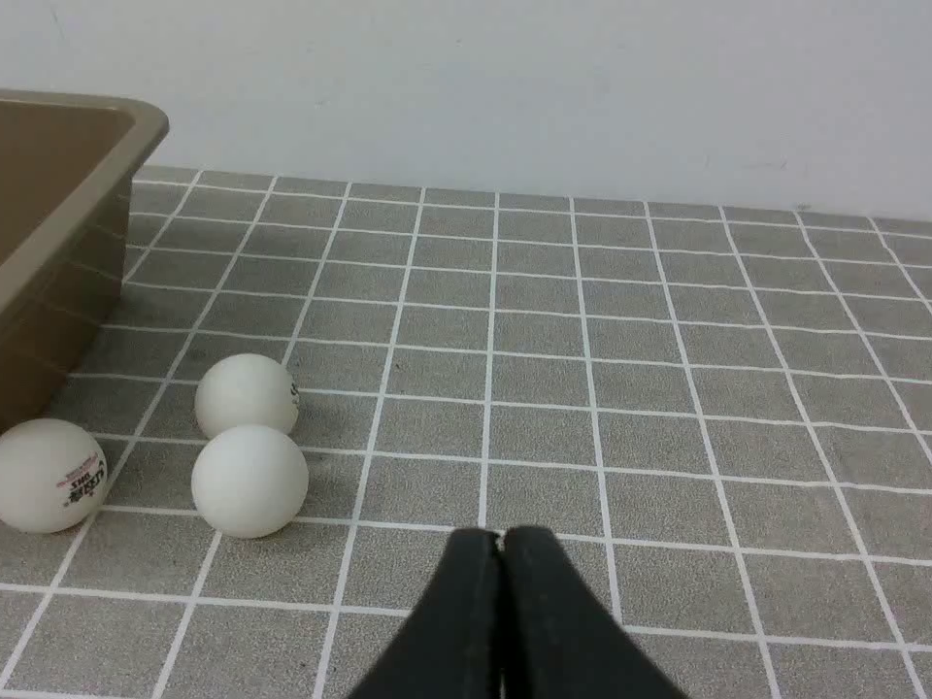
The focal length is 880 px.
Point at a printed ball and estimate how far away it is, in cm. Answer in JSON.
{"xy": [44, 477], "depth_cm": 30.1}
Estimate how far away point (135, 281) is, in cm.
46.8
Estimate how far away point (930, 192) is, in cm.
57.2
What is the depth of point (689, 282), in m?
0.50
